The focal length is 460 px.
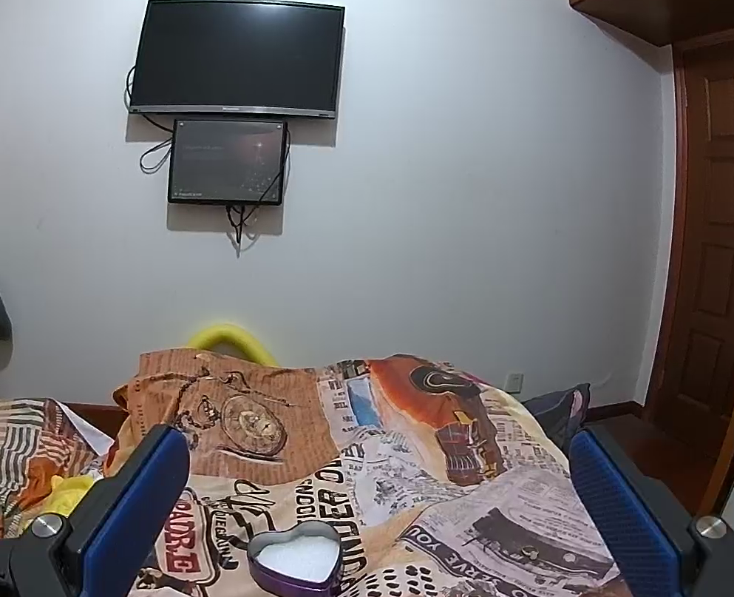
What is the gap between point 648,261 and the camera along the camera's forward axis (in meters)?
2.009

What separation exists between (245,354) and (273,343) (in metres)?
0.113

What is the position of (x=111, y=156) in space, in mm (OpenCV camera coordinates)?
(-914, -506, 1384)

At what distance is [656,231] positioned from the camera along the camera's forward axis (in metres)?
1.990

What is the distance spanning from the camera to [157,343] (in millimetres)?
1540

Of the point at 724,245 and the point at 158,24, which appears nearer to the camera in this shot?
the point at 158,24

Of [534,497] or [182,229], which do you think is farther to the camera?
[182,229]

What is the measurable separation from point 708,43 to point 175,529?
2.647 m

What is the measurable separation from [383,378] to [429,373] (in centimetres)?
10.4

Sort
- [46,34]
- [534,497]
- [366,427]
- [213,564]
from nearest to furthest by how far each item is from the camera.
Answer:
[213,564] → [534,497] → [366,427] → [46,34]

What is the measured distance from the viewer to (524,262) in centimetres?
183.0

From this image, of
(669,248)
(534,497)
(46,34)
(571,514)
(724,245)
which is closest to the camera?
(571,514)

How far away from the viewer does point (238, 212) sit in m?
1.534

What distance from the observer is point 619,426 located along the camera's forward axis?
6.585 feet

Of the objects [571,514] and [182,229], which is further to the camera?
[182,229]

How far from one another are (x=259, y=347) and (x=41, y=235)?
0.953m

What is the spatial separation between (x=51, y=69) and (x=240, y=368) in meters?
1.419

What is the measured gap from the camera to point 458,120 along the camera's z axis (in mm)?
1656

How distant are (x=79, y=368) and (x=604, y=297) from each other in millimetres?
2311

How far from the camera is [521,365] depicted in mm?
1925

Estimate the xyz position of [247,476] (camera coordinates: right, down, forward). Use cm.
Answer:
(-19.3, 28.5, 67.5)

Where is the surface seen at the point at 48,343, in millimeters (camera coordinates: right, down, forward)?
(-1227, 172, 1428)

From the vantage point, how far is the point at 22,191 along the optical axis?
4.291 ft
